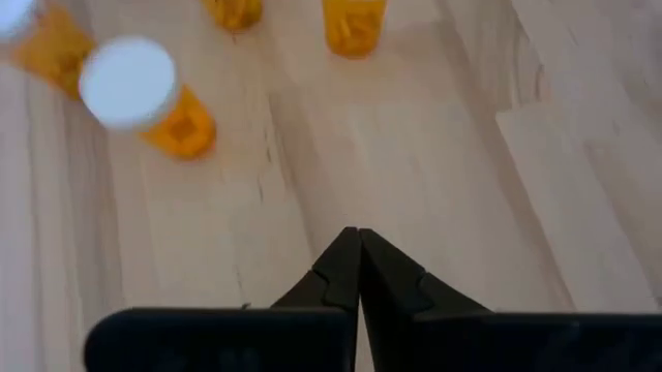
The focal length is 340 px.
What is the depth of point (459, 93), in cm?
23.2
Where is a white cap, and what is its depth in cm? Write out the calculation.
Position in the image: (127, 83)
Opposite edges: (80, 92), (176, 73)
Size in pixels = √((176 - 80)² + (92 - 73)²) = 98 px
Actual size ≈ 4.9 cm
Depth = focal length · actual size / size in pixels = 340 · 4.9 / 98 = 17.0 cm
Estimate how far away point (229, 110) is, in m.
0.23
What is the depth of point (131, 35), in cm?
25.1
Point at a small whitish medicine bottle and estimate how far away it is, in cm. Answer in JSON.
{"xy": [139, 99], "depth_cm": 16.0}
